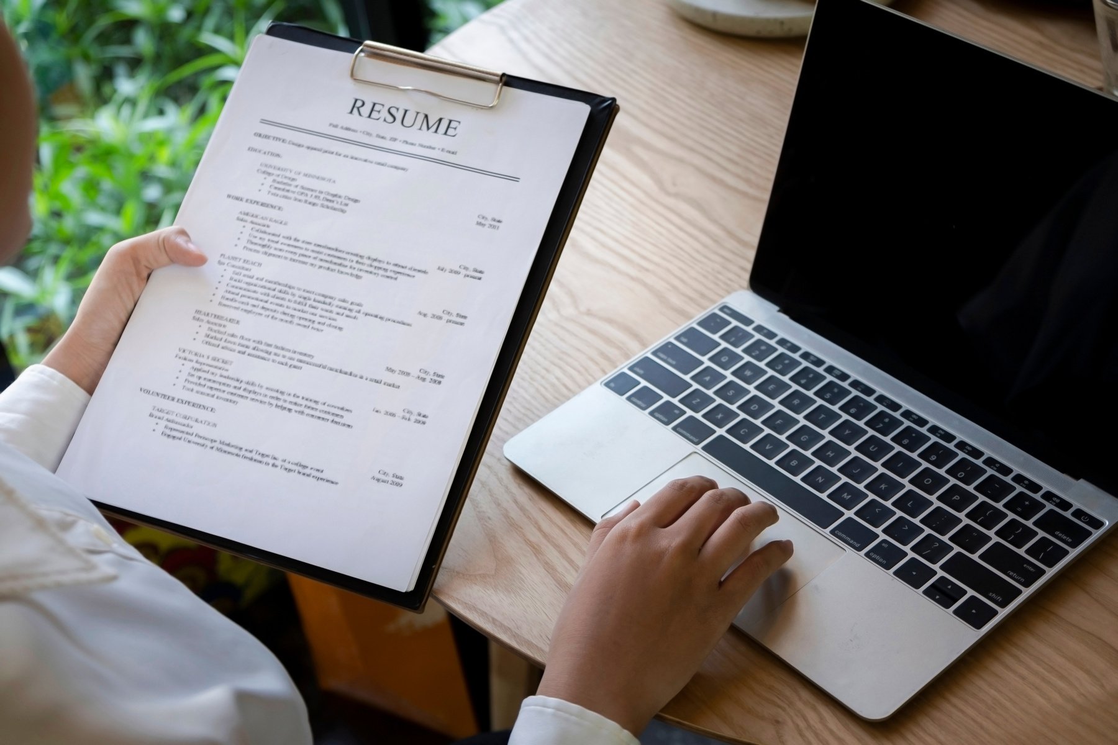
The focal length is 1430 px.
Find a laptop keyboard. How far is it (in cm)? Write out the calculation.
Pixel: (858, 462)
Opposite edges: (649, 352), (1052, 567)
Size in pixels = √((1052 - 649)² + (567 - 352)²) = 457 px
Actual size ≈ 25.2 cm
Depth = focal length · actual size / size in pixels = 1430 · 25.2 / 457 = 78.9 cm
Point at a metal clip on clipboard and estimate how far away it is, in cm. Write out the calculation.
Pixel: (426, 65)
Opposite edges: (353, 54), (503, 89)
Size in pixels = √((503 - 353)² + (89 - 54)²) = 154 px
Actual size ≈ 9.1 cm
Depth = focal length · actual size / size in pixels = 1430 · 9.1 / 154 = 84.5 cm
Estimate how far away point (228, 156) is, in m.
0.843
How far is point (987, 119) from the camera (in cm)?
73.1
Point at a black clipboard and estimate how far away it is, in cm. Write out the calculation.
Pixel: (510, 341)
Opposite edges: (353, 591), (528, 82)
Size in pixels = √((528 - 353)² + (591 - 82)²) = 538 px
Actual size ≈ 29.7 cm
Depth = focal length · actual size / size in pixels = 1430 · 29.7 / 538 = 78.9 cm
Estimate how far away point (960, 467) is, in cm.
78.2
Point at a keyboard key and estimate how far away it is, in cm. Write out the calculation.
Pixel: (772, 482)
Opposite edges: (710, 441), (834, 521)
Size in pixels = √((834 - 710)² + (521 - 441)²) = 148 px
Actual size ≈ 8.1 cm
Depth = focal length · actual size / size in pixels = 1430 · 8.1 / 148 = 78.3 cm
